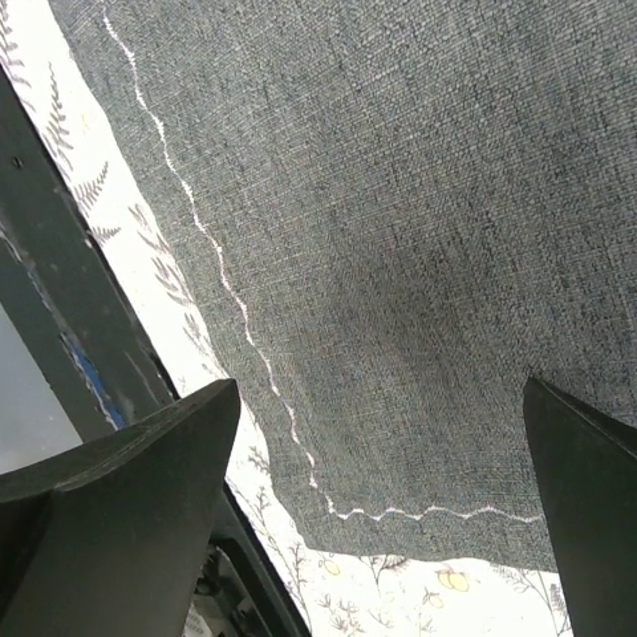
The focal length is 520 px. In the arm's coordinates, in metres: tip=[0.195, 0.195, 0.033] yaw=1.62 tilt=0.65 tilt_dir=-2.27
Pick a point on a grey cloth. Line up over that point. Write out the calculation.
Grey cloth: at (459, 199)
Where the gripper would land: (415, 357)
Error right in the picture ≈ 0.013 m
Error up in the picture ≈ 0.052 m
Picture right, in the arm's axes = (cos(yaw), sin(yaw)) = (cos(1.62), sin(1.62)) = (-0.049, 0.999)
Picture up, in the arm's axes = (-sin(yaw), cos(yaw)) = (-0.999, -0.049)
Move = error right × picture right + error up × picture up = 0.013 × (-0.049, 0.999) + 0.052 × (-0.999, -0.049) = (-0.053, 0.010) m
Goal = tip + move = (0.195, 0.195) + (-0.053, 0.010) = (0.142, 0.205) m
Distance to move = √((-0.053)² + 0.010²) = 0.054 m
Lined up before moving (within 0.02 m)? 0.054 ≥ 0.02, so no
